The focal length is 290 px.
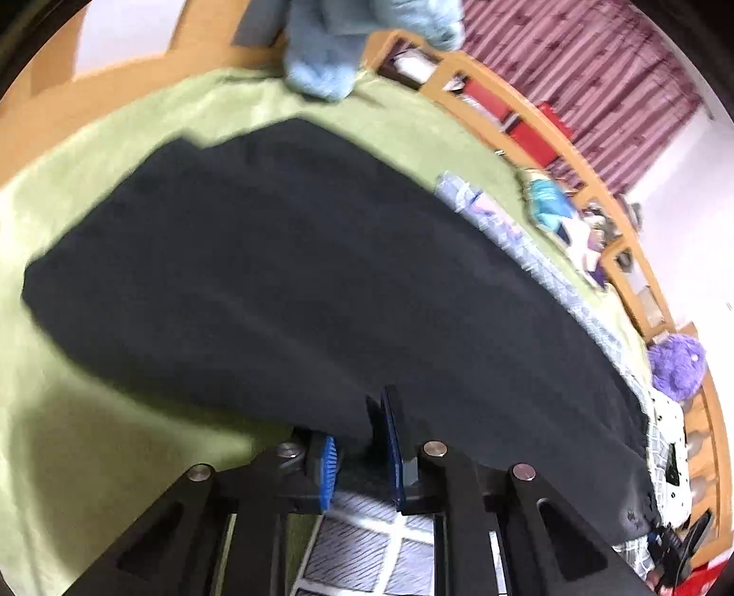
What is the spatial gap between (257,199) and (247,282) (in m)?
0.06

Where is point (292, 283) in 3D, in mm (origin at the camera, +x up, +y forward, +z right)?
(7, 141, -37)

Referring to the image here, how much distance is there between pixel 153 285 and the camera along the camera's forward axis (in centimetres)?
9.7

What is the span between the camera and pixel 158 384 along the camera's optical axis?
0.09 meters

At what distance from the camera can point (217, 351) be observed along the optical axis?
0.10m

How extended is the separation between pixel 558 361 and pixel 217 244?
0.32 meters

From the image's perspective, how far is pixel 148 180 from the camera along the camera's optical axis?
10.9 cm

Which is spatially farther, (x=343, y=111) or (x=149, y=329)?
(x=343, y=111)

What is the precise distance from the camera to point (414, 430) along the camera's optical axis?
0.08 meters

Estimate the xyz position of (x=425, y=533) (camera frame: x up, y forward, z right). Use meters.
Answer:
(-0.117, 0.109, 0.031)

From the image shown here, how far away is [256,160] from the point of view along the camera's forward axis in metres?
0.18

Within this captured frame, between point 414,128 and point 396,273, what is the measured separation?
49.7 cm

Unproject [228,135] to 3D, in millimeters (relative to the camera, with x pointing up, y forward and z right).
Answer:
(150, 215, -123)

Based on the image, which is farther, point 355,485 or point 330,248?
point 330,248

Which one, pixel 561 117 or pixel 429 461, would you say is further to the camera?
pixel 561 117

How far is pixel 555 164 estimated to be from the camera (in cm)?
178.0

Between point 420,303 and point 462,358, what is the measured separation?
0.05 meters

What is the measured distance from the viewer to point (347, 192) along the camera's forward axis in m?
0.22

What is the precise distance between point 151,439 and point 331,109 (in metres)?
0.45

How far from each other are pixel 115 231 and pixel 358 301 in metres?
0.13

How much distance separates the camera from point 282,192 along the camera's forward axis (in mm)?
178

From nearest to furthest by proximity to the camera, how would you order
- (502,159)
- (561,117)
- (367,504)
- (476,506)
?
(476,506) → (367,504) → (502,159) → (561,117)

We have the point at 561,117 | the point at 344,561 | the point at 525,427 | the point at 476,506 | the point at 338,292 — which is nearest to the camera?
the point at 476,506
